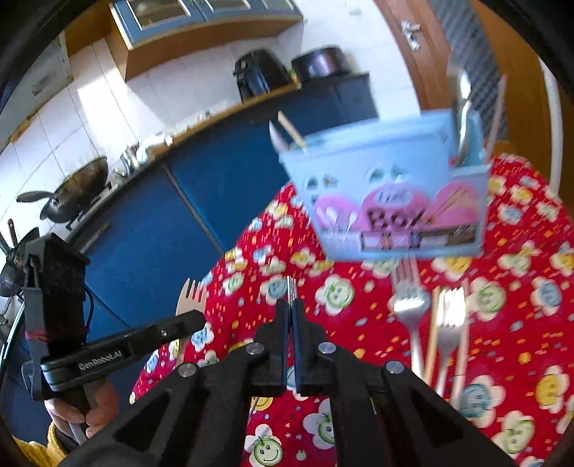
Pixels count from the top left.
farther item, the blue utensil box @ 391,201 vs the surface at 161,368: surface at 161,368
distance between the surface at 235,238 and the blue utensil box @ 391,201 (cm): 56.9
the surface at 328,73 camera distance (cm): 86.4
depth of the surface at 229,143 (cm): 58.8
depth to the surface at 236,175 (cm): 63.1
more distant: the surface at 360,248 or the surface at 158,397: surface at 360,248
the surface at 235,238 depth (from camera) (cm): 67.6
